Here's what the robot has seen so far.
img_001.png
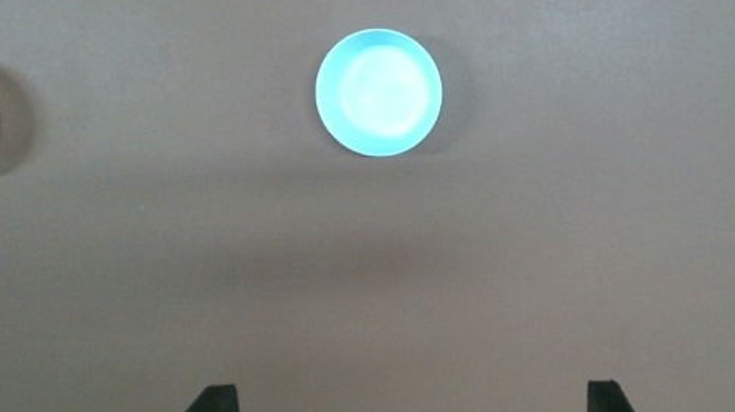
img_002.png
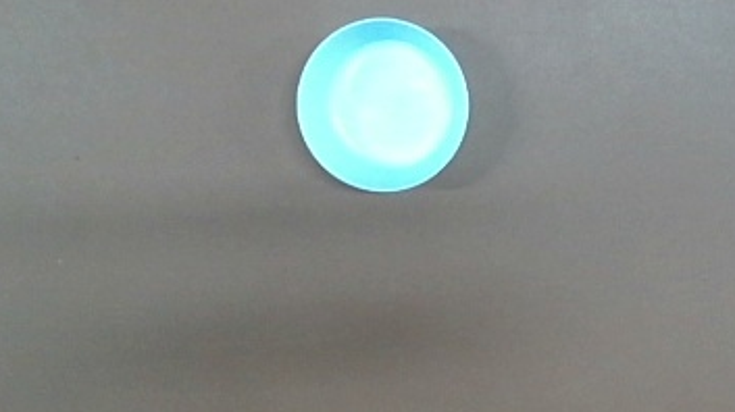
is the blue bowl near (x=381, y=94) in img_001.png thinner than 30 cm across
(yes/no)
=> Yes
